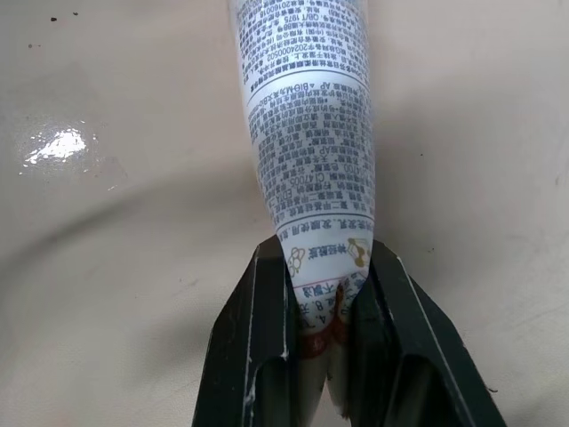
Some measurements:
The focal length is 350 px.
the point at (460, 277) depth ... 0.10 m.
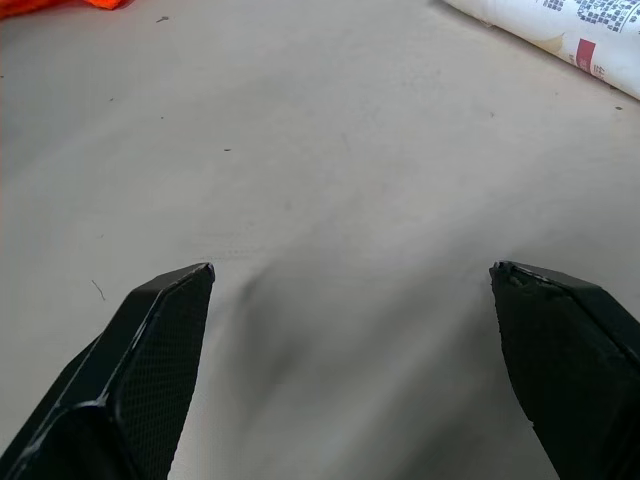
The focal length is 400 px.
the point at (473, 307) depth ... 0.10 m.
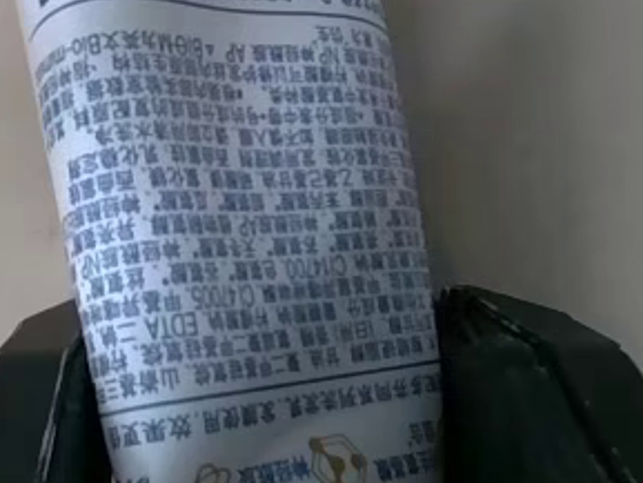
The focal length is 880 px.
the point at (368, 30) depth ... 0.09 m.
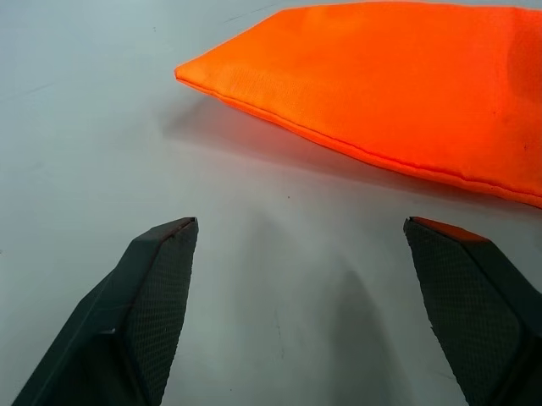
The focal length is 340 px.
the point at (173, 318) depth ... 0.08 m.
